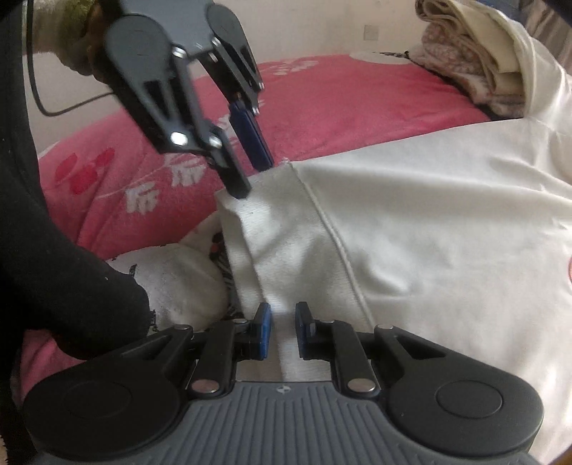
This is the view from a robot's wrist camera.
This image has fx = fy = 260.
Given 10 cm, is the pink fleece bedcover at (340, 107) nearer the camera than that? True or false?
false
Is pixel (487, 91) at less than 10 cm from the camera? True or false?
false
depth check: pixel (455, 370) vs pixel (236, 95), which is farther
pixel (236, 95)
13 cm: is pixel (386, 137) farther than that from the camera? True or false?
true
